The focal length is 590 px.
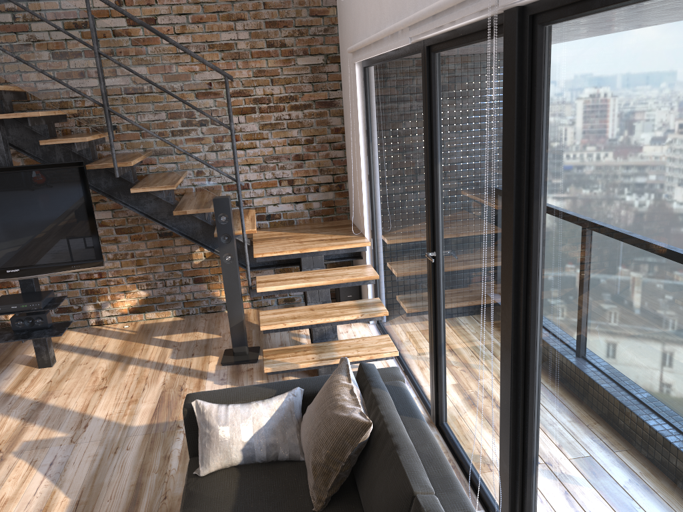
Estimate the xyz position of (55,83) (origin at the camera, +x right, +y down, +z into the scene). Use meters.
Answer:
(-1.84, -1.17, 3.80)

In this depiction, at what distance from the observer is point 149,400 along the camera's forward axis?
385 cm

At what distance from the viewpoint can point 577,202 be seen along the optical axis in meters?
1.67

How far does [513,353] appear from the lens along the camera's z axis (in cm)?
211

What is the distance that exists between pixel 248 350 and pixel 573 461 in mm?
2935

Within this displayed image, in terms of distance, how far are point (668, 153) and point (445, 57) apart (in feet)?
5.03

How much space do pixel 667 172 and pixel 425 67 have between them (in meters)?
1.73

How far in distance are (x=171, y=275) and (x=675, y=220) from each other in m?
4.52

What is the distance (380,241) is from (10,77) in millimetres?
2684

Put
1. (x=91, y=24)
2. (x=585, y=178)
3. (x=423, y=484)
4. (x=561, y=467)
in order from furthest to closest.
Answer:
(x=91, y=24) > (x=561, y=467) > (x=423, y=484) > (x=585, y=178)

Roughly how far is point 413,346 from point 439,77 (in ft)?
5.57

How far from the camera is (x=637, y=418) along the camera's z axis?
1.50 meters

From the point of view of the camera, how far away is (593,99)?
154 cm

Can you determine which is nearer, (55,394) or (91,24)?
(91,24)

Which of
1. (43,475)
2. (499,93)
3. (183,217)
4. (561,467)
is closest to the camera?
(561,467)

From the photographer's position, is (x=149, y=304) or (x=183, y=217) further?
(x=149, y=304)

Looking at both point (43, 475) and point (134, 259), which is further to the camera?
point (134, 259)

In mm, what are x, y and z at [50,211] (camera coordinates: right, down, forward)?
(-1976, -367, 4013)

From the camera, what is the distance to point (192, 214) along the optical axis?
4575 millimetres

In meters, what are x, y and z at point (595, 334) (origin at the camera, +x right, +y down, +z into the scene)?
(0.71, 0.19, 1.65)

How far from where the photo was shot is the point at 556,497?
6.55 ft

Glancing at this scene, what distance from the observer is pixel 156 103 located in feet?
12.9

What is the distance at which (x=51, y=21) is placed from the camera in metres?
3.70
